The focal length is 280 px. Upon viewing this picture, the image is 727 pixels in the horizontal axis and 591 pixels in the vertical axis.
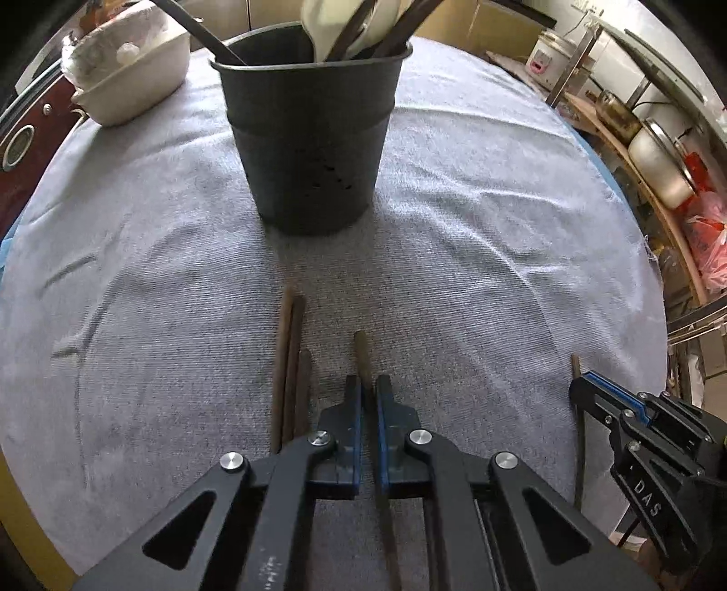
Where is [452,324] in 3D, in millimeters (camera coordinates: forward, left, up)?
(144, -48, -7)

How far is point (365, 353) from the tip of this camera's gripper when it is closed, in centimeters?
1.5

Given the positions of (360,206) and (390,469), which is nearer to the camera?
(390,469)

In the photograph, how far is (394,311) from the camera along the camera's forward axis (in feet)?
0.47

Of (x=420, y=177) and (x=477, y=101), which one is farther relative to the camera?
(x=477, y=101)

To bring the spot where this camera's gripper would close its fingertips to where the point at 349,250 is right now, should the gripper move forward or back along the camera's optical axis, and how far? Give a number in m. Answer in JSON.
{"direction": "forward", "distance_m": 0.021}

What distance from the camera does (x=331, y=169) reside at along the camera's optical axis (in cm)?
10.8

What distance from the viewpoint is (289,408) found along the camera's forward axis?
12.2cm

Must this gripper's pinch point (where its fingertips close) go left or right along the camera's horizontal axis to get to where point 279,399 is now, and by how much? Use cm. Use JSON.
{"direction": "left", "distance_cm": 3.9}

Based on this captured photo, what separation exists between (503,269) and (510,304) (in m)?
0.02

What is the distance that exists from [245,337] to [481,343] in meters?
0.12

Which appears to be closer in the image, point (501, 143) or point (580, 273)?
point (580, 273)

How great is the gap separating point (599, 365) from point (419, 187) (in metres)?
0.18

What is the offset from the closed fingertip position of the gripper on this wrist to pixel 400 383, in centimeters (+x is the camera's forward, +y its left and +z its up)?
(0.1, -1.8, 0.0)

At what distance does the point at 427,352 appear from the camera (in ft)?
0.45

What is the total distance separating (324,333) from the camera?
135 mm

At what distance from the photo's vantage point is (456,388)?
0.13 metres

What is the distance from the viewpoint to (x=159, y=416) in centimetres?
11.1

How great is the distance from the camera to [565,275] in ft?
0.54

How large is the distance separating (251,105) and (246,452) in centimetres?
14.6

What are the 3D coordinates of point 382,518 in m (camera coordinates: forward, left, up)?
(0.109, -0.009, -0.101)

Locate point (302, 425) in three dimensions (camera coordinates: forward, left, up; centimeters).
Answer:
(12.0, 2.8, -5.3)

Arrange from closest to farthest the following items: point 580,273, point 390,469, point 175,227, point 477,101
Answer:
point 390,469, point 175,227, point 580,273, point 477,101

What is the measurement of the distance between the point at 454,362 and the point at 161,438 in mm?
161

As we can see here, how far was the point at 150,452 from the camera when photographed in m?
0.10

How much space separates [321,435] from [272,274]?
92 millimetres

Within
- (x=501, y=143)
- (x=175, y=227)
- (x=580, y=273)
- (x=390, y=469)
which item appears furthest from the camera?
(x=501, y=143)
